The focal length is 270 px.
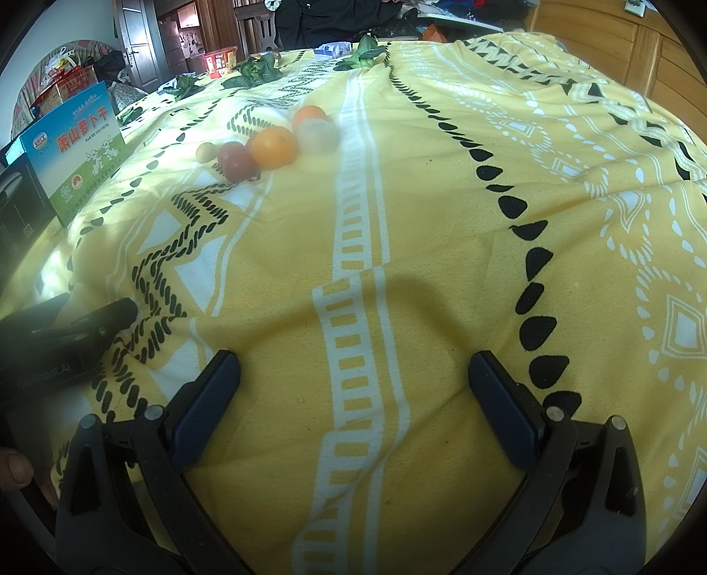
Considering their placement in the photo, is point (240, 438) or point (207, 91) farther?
point (207, 91)

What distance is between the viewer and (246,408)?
8.9 cm

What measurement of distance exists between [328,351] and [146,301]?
0.363 feet

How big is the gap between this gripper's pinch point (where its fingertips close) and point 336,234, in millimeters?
60

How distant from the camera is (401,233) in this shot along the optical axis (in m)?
0.13

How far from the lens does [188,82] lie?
506 millimetres

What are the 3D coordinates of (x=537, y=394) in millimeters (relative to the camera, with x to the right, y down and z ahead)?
(73, 44, 81)

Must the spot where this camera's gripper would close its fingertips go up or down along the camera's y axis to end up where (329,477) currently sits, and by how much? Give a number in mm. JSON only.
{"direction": "down", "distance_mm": 28}

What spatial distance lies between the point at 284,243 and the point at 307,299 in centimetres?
3.6

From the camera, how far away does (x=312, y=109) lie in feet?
0.70

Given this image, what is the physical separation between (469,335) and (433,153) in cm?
12.7

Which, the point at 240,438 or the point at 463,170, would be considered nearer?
the point at 240,438

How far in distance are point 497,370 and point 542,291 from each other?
0.05 meters

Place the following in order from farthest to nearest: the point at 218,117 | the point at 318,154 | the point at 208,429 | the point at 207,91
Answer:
the point at 207,91, the point at 218,117, the point at 318,154, the point at 208,429

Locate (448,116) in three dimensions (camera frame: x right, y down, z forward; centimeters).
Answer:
(9.9, -16.5, 22.3)

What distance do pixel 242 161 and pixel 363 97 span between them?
20.0 centimetres

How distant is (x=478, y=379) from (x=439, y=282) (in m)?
0.04

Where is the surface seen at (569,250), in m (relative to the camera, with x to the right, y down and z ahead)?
(0.112, -0.016, 0.104)

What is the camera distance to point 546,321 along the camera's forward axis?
0.308 ft

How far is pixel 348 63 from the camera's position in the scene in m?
0.46

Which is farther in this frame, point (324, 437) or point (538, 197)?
point (538, 197)

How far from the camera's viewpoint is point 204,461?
74mm

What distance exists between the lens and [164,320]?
0.11m

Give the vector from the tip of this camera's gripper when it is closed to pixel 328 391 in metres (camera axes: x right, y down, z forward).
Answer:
(-0.009, 0.003, -0.037)

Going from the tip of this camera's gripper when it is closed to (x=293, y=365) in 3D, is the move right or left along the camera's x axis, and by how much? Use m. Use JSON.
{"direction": "left", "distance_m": 0.023}

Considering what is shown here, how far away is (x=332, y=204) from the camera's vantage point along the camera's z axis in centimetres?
14.6

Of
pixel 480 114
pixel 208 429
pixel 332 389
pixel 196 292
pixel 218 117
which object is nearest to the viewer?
pixel 208 429
